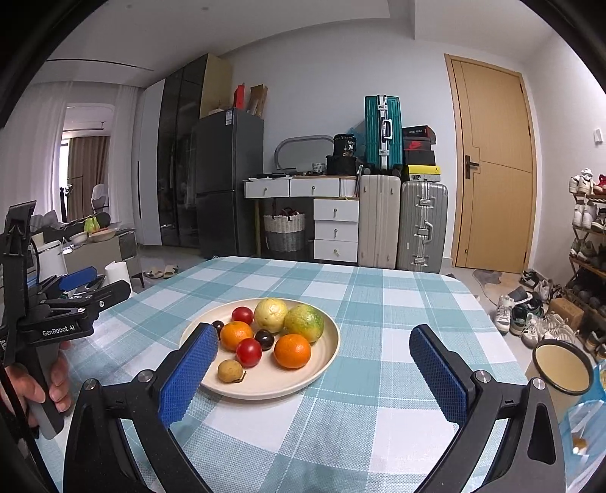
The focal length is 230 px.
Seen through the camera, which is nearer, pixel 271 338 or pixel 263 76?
pixel 271 338

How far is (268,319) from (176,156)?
3.50 m

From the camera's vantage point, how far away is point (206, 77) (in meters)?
2.25

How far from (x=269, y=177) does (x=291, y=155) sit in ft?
1.72

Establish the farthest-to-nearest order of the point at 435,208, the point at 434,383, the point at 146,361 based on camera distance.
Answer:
the point at 435,208, the point at 146,361, the point at 434,383

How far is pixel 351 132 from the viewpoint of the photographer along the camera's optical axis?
2.29m

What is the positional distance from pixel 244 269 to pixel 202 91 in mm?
3201

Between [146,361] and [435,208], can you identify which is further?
[435,208]

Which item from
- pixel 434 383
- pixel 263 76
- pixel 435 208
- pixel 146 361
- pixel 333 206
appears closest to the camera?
pixel 434 383

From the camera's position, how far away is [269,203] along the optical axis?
2610mm

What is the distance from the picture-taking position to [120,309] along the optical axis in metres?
0.39

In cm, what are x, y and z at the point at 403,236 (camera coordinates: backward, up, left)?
(-197.9, 23.7, -80.7)

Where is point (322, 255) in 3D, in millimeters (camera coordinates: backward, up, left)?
(-2266, 76, -85)

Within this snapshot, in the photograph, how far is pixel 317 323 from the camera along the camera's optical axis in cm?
31.1

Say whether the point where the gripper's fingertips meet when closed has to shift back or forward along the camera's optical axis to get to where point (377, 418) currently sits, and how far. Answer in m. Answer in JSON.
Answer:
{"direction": "forward", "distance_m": 0.067}

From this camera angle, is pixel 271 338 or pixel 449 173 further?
pixel 449 173

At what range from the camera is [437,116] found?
2.02 metres

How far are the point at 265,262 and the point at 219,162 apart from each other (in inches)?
88.38

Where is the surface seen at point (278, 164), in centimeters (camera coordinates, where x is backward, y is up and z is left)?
(-269.9, 122.6, 44.8)

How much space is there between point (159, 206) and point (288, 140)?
225.3cm

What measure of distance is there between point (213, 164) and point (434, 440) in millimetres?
2935

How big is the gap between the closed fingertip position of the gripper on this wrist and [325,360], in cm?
18.0

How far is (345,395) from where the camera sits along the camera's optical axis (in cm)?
23.4

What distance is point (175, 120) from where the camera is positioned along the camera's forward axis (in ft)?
8.35

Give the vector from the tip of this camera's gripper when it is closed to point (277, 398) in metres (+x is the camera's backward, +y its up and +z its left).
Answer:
(-0.101, -0.117, 0.043)

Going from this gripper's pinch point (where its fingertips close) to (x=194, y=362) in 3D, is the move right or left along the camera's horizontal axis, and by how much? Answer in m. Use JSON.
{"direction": "left", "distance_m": 0.053}

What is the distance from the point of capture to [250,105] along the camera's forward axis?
2.54 meters
